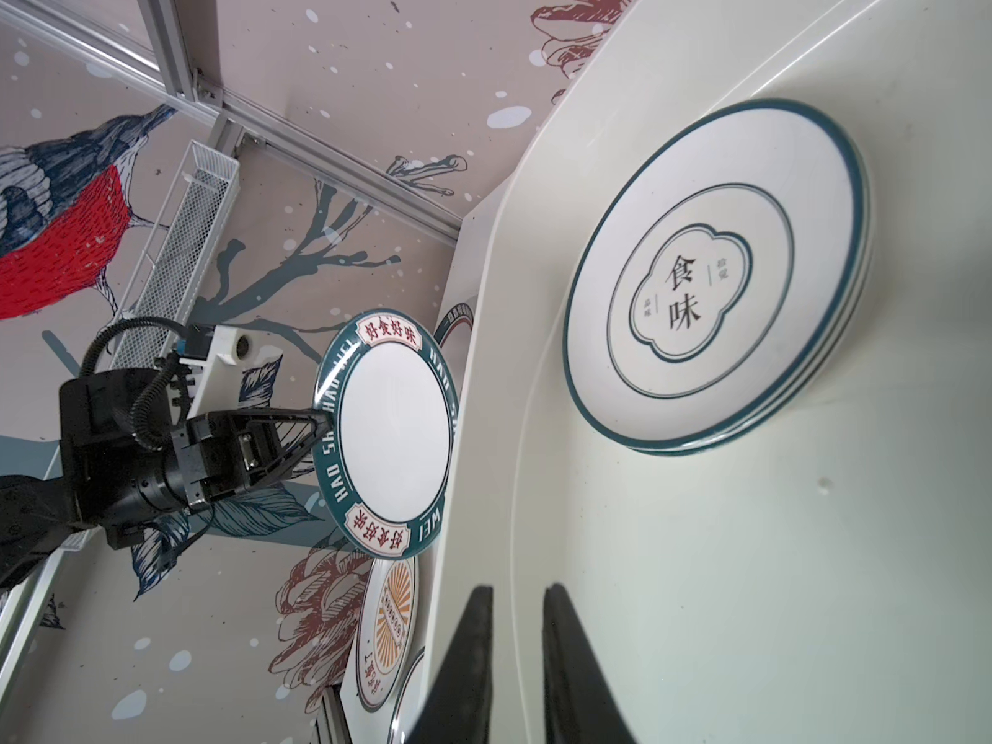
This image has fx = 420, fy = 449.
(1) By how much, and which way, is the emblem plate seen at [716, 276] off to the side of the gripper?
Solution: Right by 10.6 centimeters
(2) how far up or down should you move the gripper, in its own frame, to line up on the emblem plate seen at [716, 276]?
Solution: Up by 2.8 centimeters
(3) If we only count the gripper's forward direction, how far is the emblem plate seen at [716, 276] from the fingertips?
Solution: 15.1 centimeters
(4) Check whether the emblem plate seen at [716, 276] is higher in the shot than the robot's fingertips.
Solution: Yes
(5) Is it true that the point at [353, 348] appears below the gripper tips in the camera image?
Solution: No
